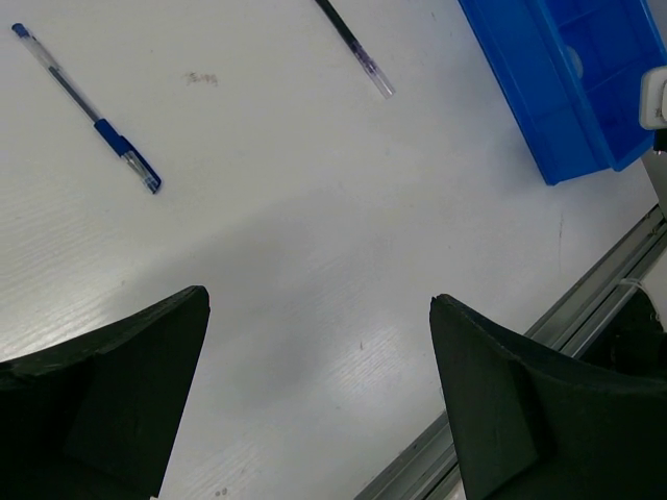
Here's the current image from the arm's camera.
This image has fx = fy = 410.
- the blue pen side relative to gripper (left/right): left
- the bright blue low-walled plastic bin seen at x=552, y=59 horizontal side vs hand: right
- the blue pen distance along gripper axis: 0.175 metres
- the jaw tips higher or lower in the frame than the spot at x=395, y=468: higher
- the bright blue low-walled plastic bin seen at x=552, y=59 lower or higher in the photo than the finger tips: higher
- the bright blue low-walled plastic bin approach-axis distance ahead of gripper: 0.354 metres
